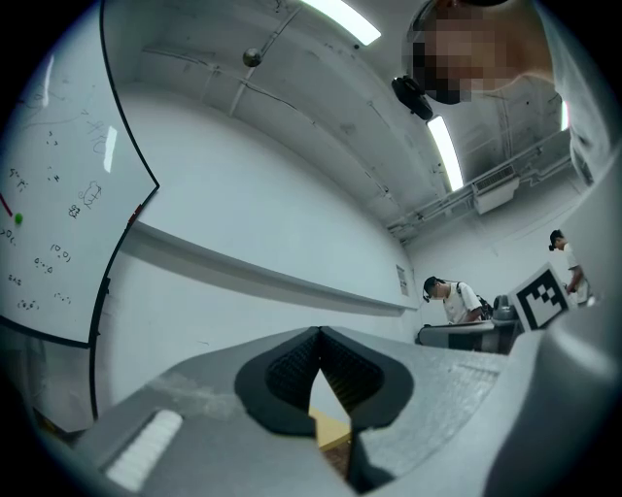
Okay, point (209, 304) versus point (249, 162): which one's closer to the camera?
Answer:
Point (209, 304), I think.
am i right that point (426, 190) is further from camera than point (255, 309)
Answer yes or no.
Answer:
yes
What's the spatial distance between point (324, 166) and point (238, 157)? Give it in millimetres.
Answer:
About 1114 mm apart.
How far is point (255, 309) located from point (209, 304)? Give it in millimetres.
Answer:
About 277 mm.
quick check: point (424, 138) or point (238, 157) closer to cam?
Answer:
Point (238, 157) sits closer.
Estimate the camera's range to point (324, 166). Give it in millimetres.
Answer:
Around 1769 mm.
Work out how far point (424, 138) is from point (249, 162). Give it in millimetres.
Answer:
About 2171 mm, straight-line.
